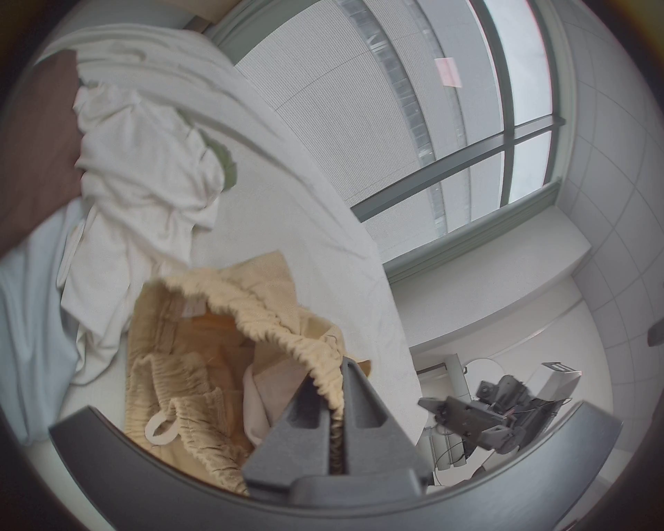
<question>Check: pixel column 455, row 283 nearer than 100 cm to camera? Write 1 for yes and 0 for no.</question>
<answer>0</answer>
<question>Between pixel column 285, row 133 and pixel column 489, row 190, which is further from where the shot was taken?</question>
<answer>pixel column 489, row 190</answer>
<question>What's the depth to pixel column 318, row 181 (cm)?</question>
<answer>79.6</answer>
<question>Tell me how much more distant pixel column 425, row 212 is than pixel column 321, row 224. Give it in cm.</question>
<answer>89.6</answer>
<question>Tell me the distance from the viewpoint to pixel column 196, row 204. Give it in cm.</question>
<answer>16.4</answer>
